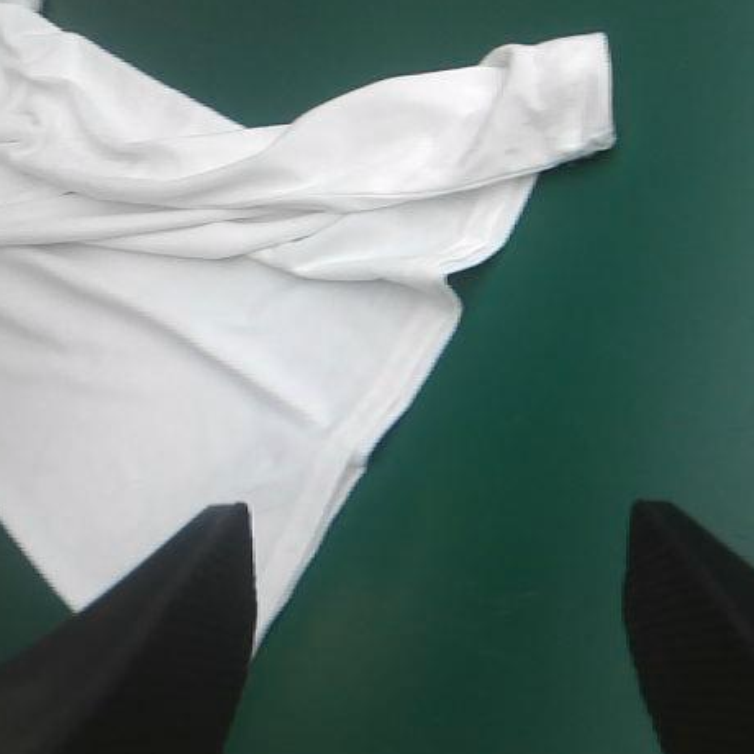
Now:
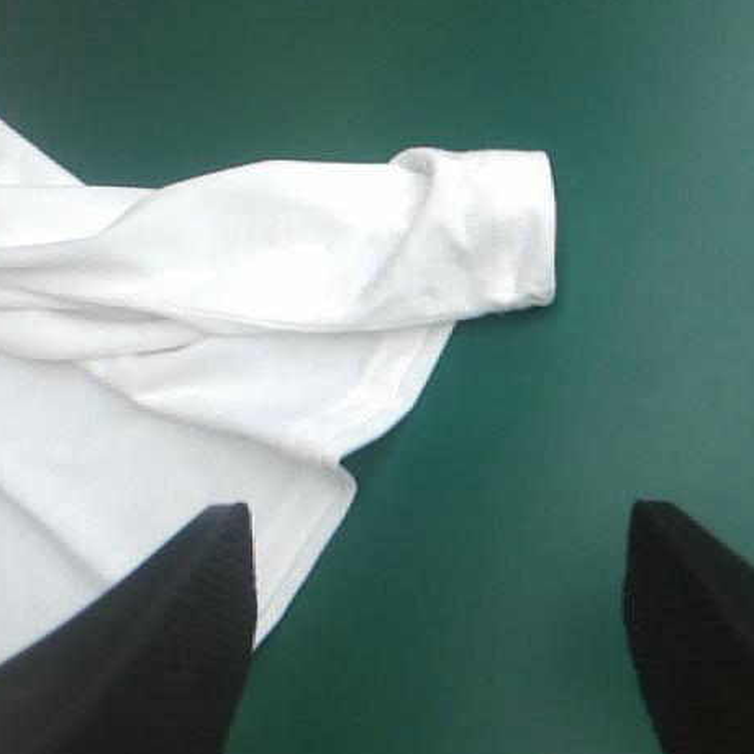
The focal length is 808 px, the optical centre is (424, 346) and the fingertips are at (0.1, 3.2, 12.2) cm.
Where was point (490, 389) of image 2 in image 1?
[566, 219]
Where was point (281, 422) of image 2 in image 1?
[403, 265]
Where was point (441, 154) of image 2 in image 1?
[518, 47]
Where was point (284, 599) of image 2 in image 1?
[409, 397]
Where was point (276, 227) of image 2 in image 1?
[392, 124]
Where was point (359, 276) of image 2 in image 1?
[458, 149]
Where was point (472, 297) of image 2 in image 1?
[546, 151]
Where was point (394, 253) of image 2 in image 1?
[483, 125]
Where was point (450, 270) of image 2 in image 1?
[527, 132]
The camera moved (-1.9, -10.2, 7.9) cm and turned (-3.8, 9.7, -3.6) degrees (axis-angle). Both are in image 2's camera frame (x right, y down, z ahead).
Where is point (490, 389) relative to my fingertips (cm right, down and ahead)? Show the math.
In image 1: (566, 219)
Lens distortion: small
Without the rotation = (566, 219) rotated by (3.8, -9.7, 3.6) degrees = (438, 171)
Parallax in y = 171 - 389 = -218 px
Pixels from centre = 171 - 346 = -175 px
Depth = (focal length * move down - pixels from centre * move ahead) / parallax = (808 * (-10.2) - (-175) * 7.9) / (-218) = (-8241.6 - (-1382.5)) / (-218) = -6859.1 / (-218) = 31.5 cm
Right of the camera = (x - centre x) * depth / focal length = (490 - 424) * 31.5 / 808 = 2.6 cm
Down from the camera = (y - centre y) * depth / focal length = (389 - 346) * 31.5 / 808 = 1.7 cm
Offset = (right, down, depth) - fingertips = (2.6, 1.7, 31.5) - (0.1, 3.2, 12.2) = (2.5, -1.5, 19.3) cm
If I closed now, would that point be between the fingertips? no
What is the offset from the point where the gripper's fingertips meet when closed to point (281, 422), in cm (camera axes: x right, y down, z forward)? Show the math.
In image 1: (403, 265)
Lens distortion: small
Without the rotation = (403, 265) rotated by (3.8, -9.7, 3.6) degrees = (270, 203)
Parallax in y = 203 - 422 = -219 px
Pixels from centre = 203 - 346 = -143 px
Depth = (focal length * move down - pixels from centre * move ahead) / parallax = (808 * (-10.2) - (-143) * 7.9) / (-219) = (-8241.6 - (-1129.7)) / (-219) = -7111.9 / (-219) = 32.5 cm
Right of the camera = (x - centre x) * depth / focal length = (281 - 424) * 32.5 / 808 = -5.8 cm
Down from the camera = (y - centre y) * depth / focal length = (422 - 346) * 32.5 / 808 = 3.1 cm
Offset = (right, down, depth) - fingertips = (-5.8, 3.1, 32.5) - (0.1, 3.2, 12.2) = (-5.9, -0.1, 20.3) cm
If I closed now, would that point be between the fingertips? no
